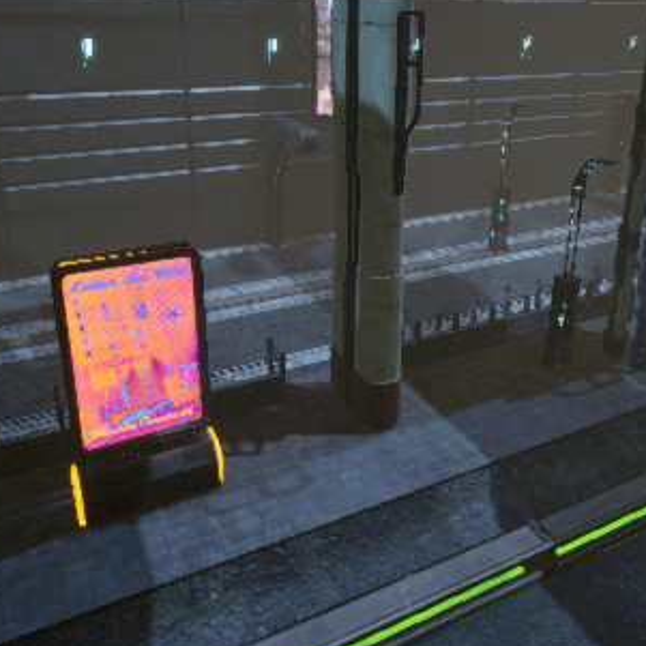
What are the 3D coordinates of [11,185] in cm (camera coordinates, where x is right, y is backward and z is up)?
(-975, -2228, 451)

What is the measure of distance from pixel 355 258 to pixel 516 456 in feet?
17.7

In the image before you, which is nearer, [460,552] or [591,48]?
[460,552]

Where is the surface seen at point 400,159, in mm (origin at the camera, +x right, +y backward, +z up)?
(1504, -12638, 3137)

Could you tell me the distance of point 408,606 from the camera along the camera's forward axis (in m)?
11.9

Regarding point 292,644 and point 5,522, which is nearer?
point 292,644

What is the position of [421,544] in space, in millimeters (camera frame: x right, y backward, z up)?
(1956, -13656, -4086)

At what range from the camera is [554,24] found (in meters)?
28.1

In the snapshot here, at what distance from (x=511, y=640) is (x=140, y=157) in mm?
18164

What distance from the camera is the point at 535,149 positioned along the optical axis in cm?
3022

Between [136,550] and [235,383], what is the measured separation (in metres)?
5.43

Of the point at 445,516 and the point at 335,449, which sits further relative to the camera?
the point at 335,449

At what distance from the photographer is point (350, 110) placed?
13.1 meters

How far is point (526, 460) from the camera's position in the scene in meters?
14.9

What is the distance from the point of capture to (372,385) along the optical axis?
15.0 meters

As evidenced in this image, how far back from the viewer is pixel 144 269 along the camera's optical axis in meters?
24.2

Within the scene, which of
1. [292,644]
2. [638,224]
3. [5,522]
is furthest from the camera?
[638,224]

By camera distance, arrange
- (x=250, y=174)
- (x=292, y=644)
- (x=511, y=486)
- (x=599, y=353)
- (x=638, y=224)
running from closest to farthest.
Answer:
(x=292, y=644)
(x=511, y=486)
(x=638, y=224)
(x=599, y=353)
(x=250, y=174)

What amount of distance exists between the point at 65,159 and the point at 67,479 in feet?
39.1

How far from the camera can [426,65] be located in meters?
26.4

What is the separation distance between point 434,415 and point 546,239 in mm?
13524

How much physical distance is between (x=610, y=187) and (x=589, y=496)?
2326 centimetres

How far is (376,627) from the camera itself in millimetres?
11635
